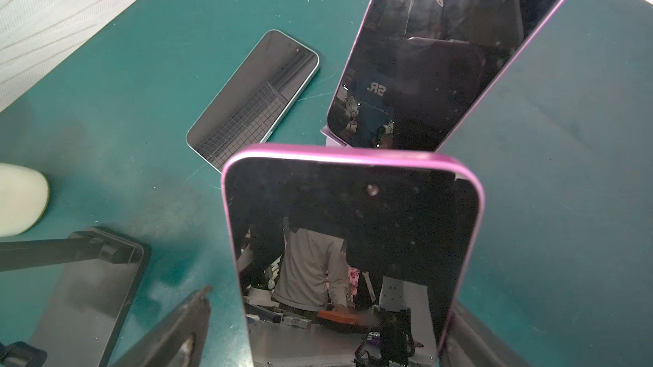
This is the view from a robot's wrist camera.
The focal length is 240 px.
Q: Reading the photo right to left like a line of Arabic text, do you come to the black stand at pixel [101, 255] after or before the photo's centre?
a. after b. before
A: a. after
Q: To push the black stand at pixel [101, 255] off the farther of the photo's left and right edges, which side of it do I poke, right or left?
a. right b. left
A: b. left
